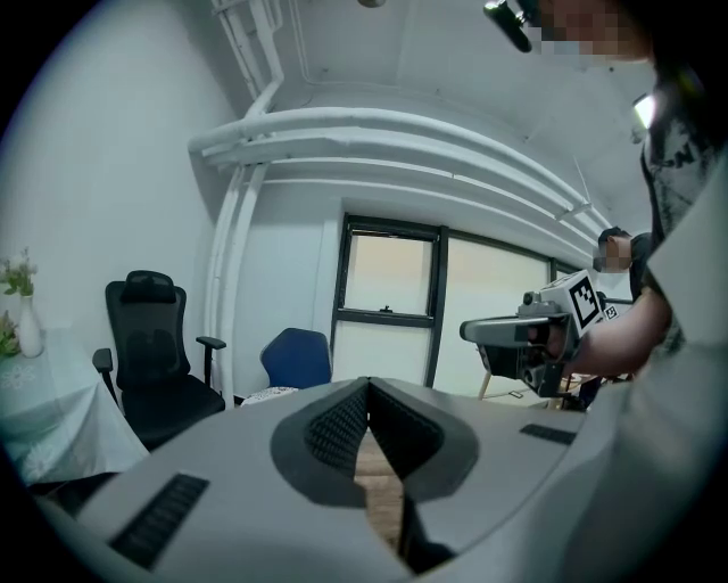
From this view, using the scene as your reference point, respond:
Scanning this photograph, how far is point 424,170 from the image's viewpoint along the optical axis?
43.76 inches

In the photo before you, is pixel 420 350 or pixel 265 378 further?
pixel 420 350

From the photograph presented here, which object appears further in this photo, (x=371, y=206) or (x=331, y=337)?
(x=331, y=337)

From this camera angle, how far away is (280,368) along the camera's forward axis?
0.936 meters

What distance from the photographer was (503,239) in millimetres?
1505

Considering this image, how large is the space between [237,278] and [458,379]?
212.6cm

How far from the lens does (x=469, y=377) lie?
149.9 cm

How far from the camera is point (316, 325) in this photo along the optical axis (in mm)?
1180

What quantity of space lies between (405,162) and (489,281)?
1.397m

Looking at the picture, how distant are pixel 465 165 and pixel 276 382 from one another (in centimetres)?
191.3

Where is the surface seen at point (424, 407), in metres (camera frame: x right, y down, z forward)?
(0.028, 0.054, 0.069)

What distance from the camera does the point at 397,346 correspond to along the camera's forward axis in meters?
1.501

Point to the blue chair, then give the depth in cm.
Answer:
(297, 359), 94.3 cm

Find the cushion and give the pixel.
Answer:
[270,396]

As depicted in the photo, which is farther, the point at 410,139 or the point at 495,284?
the point at 495,284

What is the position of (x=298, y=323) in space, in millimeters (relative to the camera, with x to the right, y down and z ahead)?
(-475, 233, 1186)

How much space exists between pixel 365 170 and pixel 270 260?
3.379 ft

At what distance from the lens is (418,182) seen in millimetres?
1241

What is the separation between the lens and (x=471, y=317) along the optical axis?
1.522 meters
